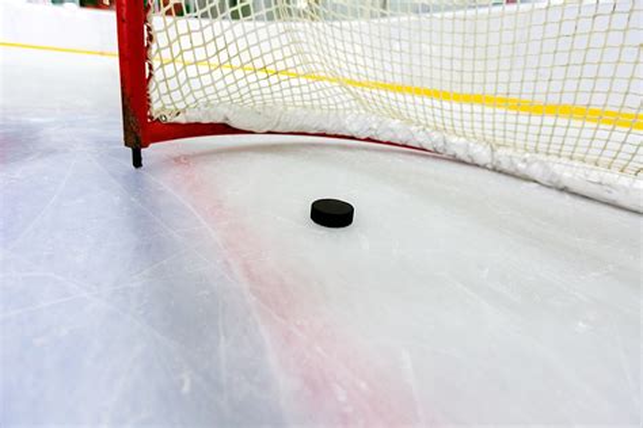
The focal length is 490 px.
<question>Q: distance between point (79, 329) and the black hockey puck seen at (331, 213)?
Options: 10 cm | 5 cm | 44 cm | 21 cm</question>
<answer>44 cm</answer>
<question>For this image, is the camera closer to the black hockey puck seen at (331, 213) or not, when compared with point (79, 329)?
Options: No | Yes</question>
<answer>No</answer>
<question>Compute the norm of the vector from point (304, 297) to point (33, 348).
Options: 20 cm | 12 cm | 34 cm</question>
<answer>34 cm</answer>
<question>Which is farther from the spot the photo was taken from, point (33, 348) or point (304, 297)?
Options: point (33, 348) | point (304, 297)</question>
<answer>point (304, 297)</answer>
